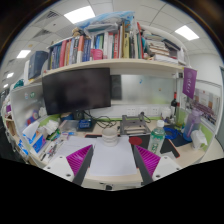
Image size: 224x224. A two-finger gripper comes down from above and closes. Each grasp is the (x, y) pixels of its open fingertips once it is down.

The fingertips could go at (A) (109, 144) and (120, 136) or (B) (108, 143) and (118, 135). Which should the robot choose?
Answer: B

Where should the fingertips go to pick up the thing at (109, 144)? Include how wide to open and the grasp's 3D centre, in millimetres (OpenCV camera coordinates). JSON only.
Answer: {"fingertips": [[101, 139], [117, 139]], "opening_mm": 90, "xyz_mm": [-14, 153, 466]}

